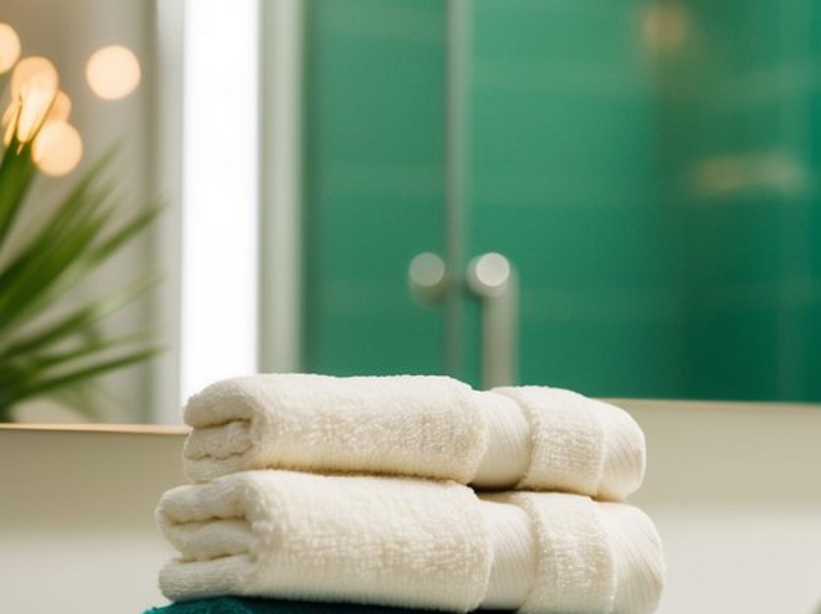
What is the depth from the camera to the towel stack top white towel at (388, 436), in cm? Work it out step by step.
Edges: (185, 422), (643, 445)
Physical size across the line of sight ~ 19.6 cm
Size in pixels = sqrt((643 - 185)**2 + (445 - 422)**2) = 459 px
Focal length ~ 1860 px
Depth = focal length * physical size / size in pixels = 1860 * 19.6 / 459 = 79.4 cm
